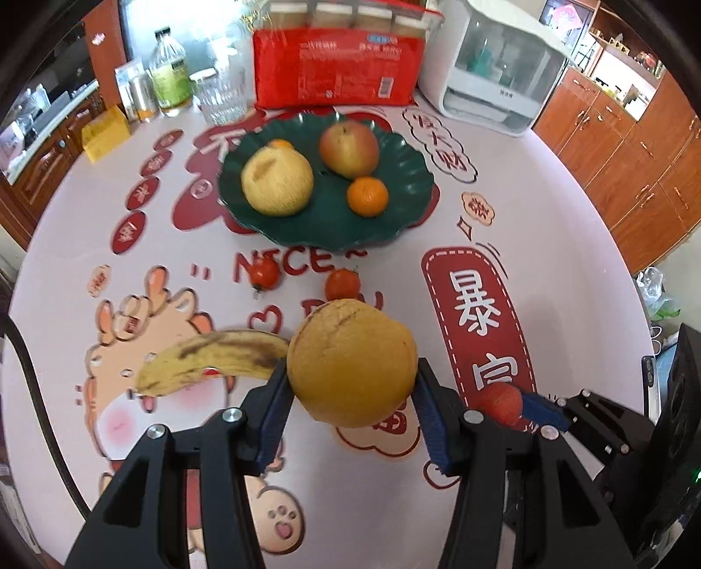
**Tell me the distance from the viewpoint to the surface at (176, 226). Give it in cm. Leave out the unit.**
24.2

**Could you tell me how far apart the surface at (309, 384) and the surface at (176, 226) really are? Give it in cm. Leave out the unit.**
25.1

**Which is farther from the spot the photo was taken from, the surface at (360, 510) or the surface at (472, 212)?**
surface at (472, 212)

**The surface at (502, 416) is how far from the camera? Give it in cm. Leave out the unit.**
13.2

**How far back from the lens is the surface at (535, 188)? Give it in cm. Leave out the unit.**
36.0

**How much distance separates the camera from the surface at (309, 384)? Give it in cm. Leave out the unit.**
9.5

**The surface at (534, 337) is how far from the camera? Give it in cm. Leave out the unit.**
23.6

